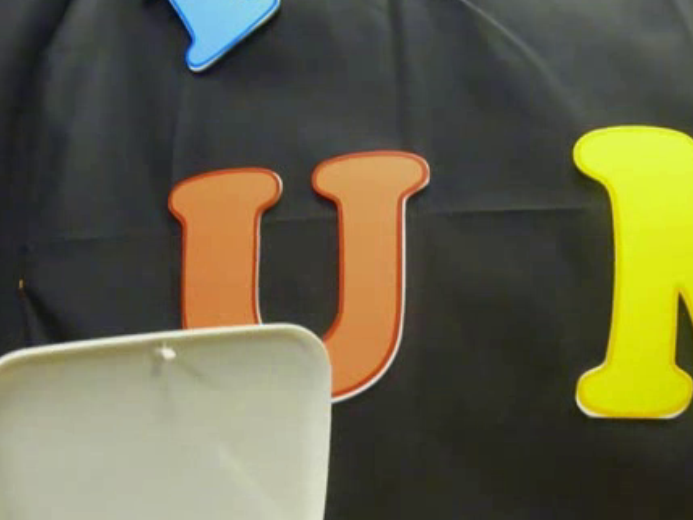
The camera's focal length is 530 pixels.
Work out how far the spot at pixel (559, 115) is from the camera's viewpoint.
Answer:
0.464 m
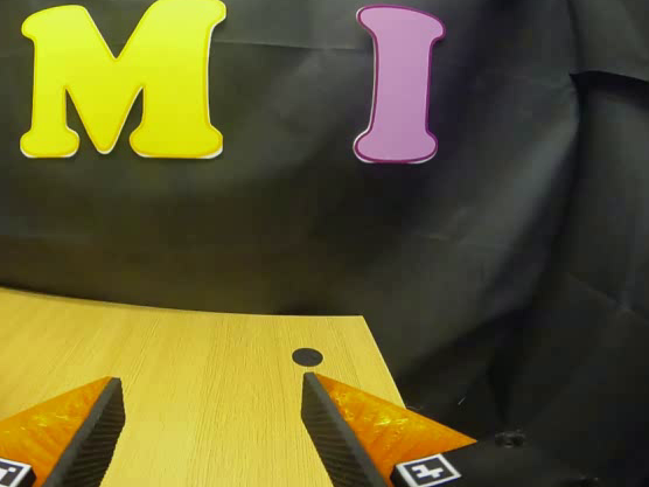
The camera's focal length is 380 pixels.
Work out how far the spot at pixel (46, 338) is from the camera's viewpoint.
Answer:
0.524 m
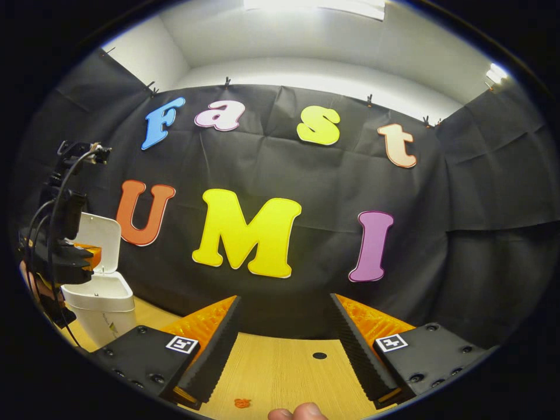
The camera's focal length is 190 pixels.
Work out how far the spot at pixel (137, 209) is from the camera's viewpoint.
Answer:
0.640 m
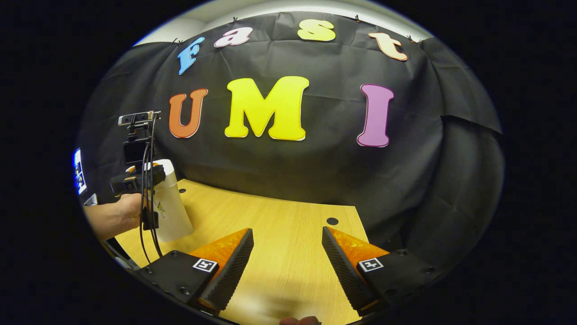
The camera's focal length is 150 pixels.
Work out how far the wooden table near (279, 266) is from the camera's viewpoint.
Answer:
0.344 m
